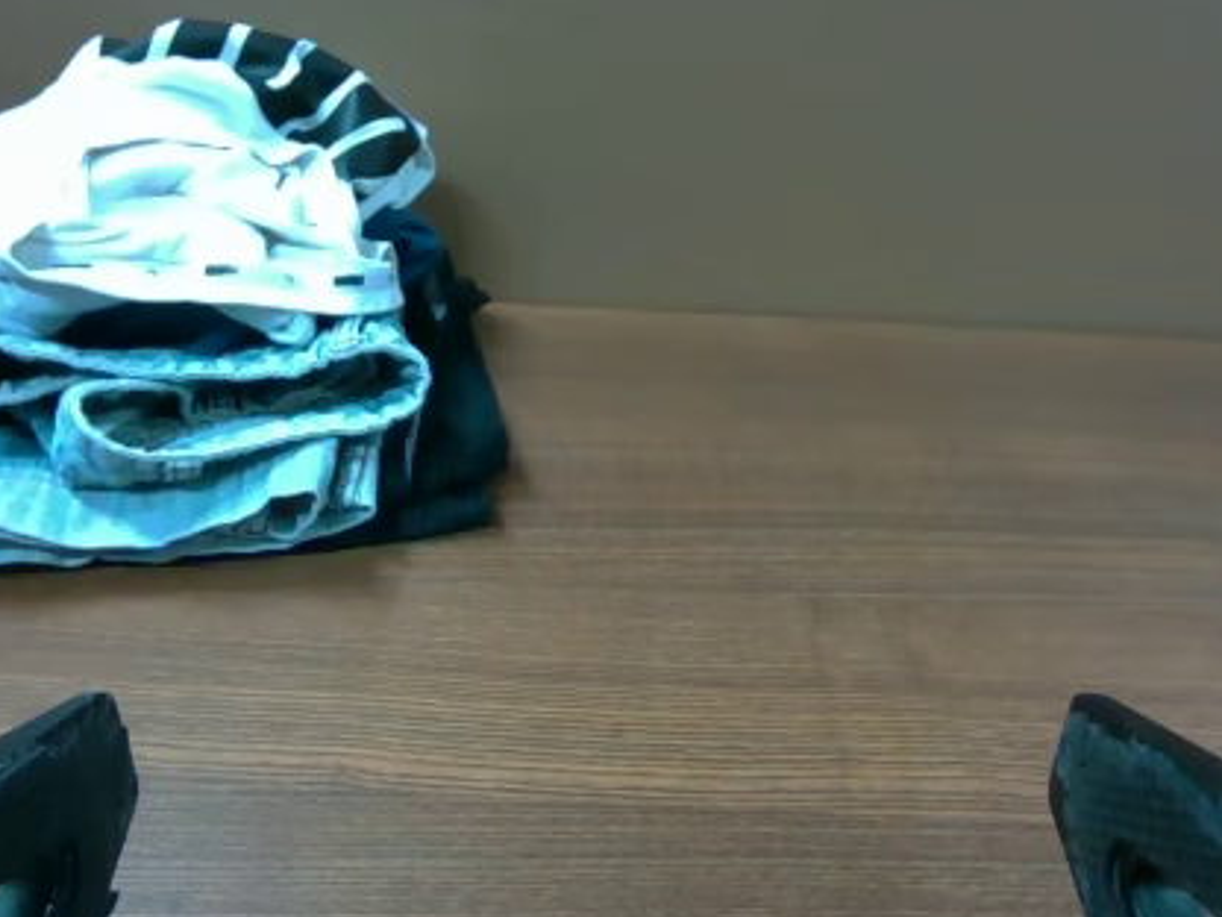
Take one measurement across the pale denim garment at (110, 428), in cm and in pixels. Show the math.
True size ~ 7.9 cm
Endpoints: (108, 352), (114, 561)
Size in pixels = sqrt((114 - 108)**2 + (561 - 352)**2) = 209 px
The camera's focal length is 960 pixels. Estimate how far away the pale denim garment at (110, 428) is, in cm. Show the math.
Distance = focal length * true size / size in pixels = 960 * 7.9 / 209 = 36.3 cm
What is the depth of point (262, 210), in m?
0.413
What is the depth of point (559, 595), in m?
0.380
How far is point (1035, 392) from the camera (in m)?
0.554
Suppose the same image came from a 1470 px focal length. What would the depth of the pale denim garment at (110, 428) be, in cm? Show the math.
Distance = focal length * true size / size in pixels = 1470 * 7.9 / 209 = 55.6 cm
